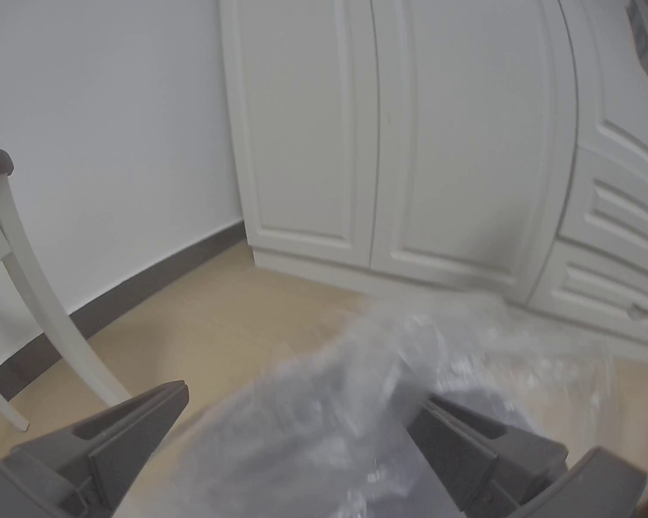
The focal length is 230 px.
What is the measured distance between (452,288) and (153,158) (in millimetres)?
875

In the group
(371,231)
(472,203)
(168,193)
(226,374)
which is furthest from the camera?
(168,193)

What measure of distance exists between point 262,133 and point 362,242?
377 mm

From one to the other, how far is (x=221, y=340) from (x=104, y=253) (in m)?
0.413

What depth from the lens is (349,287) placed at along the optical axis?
64.2 cm

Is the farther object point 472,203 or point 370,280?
point 370,280

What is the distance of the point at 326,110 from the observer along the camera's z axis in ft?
1.465

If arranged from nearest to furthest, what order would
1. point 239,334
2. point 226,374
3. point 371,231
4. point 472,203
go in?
point 226,374 → point 472,203 → point 239,334 → point 371,231

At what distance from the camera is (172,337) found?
0.444 meters

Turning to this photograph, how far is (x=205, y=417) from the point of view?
0.919ft

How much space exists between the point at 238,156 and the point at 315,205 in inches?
10.53

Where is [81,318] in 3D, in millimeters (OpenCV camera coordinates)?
(-636, 150, 368)

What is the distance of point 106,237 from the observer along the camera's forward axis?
1.402ft

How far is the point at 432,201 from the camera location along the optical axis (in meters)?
0.447

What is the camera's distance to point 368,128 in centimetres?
43.4

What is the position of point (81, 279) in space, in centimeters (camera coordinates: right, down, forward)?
(-61.8, 4.1, 37.2)

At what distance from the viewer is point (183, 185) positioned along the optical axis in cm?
63.5

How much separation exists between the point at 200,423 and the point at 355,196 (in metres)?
0.543

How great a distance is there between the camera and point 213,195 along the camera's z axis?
29.94 inches

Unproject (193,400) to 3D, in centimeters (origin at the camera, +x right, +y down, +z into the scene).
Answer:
(-23.0, 25.6, 31.3)

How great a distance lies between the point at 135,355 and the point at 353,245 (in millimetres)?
598

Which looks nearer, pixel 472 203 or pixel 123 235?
pixel 472 203

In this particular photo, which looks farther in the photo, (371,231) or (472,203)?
(371,231)
